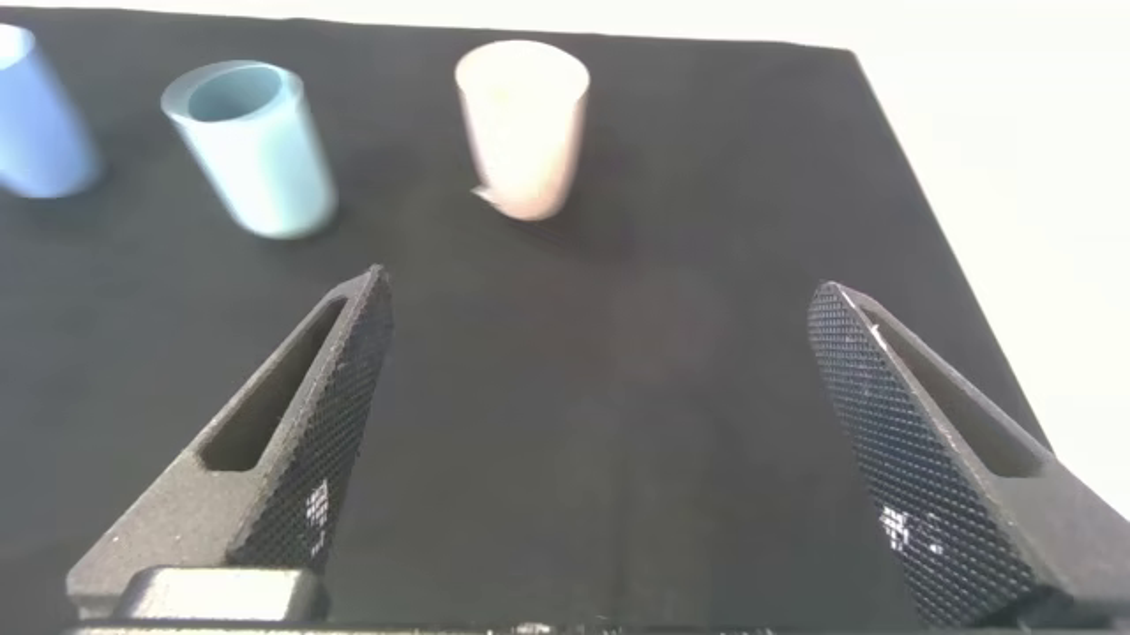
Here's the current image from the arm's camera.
(1) If the right half of the photo were blacked out, could you still see the teal-green cup at x=253, y=149?
[A] yes
[B] no
Solution: A
(2) From the camera's spot, on which side of the teal-green cup at x=253, y=149 should I tell someone to look for the cream-beige cup at x=521, y=129, right or left?
[A] right
[B] left
Solution: A
